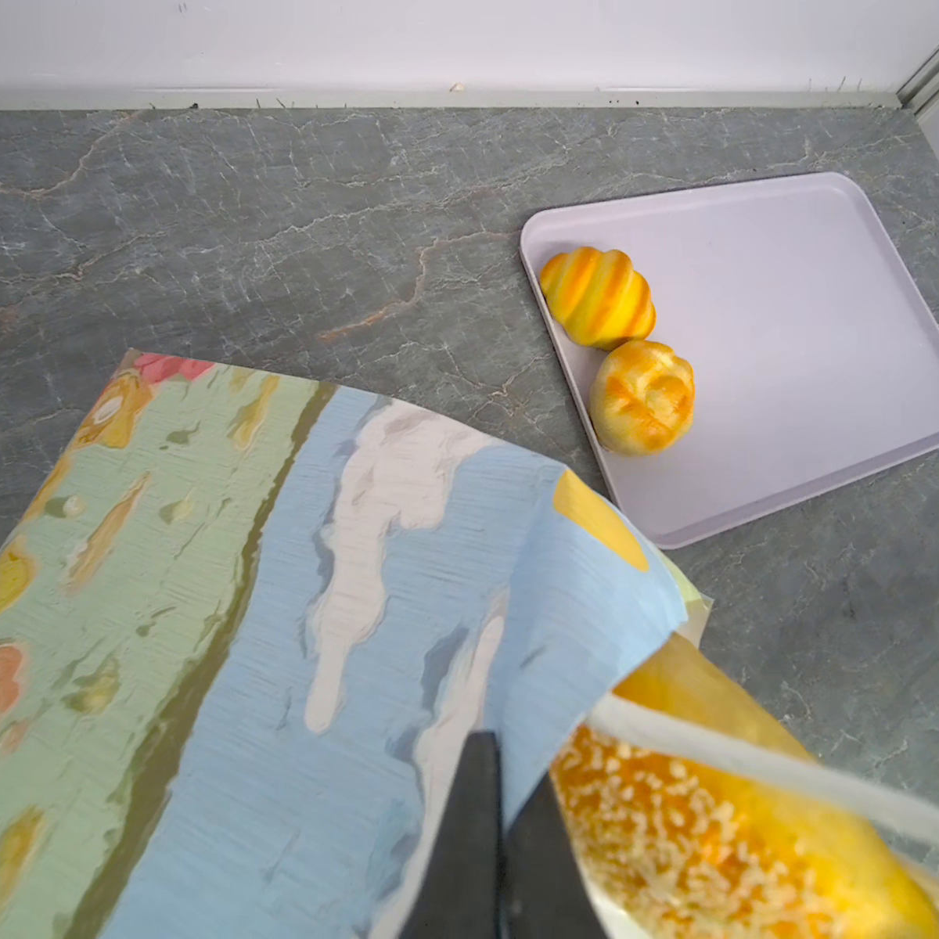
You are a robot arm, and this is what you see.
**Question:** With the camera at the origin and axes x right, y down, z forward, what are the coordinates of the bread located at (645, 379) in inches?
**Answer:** (4.2, -2.1, 14.2)

